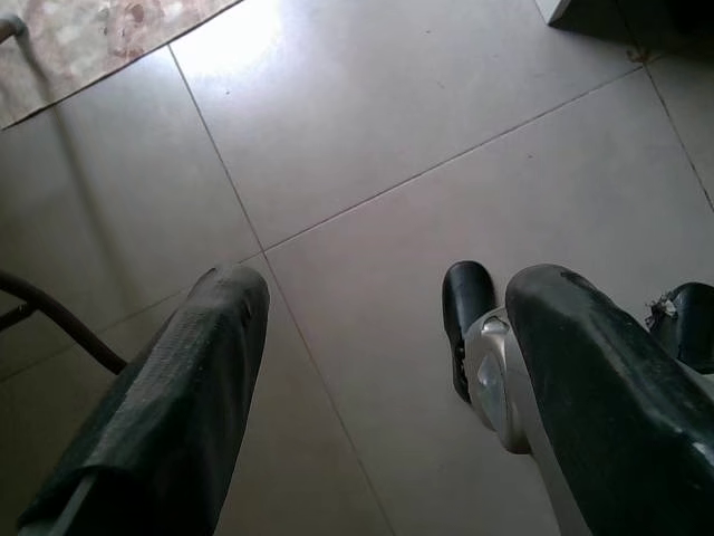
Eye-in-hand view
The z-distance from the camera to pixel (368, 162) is 65.2cm.
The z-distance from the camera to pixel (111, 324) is 73.2cm.
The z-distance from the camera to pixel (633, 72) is 59.4cm.
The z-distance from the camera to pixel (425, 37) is 62.9cm.
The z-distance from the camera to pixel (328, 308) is 67.7cm.
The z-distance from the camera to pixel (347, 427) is 68.2cm.
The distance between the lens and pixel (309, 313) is 68.2cm.
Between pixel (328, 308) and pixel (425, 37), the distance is 41.2cm.
